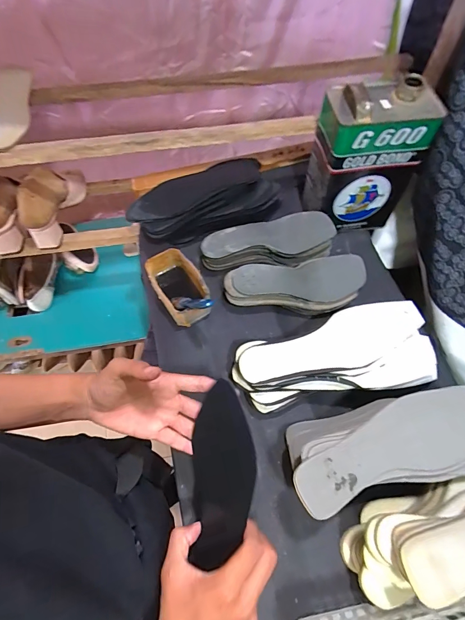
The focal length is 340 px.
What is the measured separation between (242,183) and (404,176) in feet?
0.933

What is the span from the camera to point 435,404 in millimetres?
416

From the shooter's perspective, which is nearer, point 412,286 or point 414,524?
point 414,524

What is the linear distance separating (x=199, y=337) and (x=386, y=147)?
0.431 metres

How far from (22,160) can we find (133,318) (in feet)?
1.470

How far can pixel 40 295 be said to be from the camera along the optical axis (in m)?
0.890

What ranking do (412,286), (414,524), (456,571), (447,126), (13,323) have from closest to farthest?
(456,571) < (414,524) < (447,126) < (412,286) < (13,323)

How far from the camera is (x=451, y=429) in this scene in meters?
0.406

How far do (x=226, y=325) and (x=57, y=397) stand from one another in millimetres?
308

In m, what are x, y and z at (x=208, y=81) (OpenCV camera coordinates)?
(-0.046, -0.439, 0.648)

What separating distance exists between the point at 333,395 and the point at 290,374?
12.0 centimetres

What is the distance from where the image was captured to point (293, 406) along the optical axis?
0.536 meters

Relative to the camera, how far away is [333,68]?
0.680 metres

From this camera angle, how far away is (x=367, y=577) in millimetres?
391

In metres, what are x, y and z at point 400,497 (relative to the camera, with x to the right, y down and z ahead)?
(0.232, 0.260, 0.468)

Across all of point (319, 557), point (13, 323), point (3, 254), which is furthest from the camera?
point (13, 323)

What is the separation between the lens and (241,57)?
0.920 meters

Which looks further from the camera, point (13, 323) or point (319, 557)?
point (13, 323)

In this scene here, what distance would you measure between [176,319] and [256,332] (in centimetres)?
14.7

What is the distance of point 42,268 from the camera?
0.924 metres

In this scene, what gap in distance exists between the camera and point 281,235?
0.651 meters

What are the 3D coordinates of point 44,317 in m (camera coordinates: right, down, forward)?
(-0.517, 0.019, 0.929)
